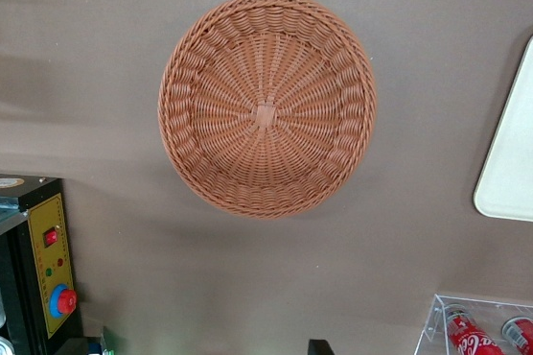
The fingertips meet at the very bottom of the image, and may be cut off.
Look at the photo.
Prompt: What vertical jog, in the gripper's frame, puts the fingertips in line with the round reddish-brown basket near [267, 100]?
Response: up by 16.9 cm

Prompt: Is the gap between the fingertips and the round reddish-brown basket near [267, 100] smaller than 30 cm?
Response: no

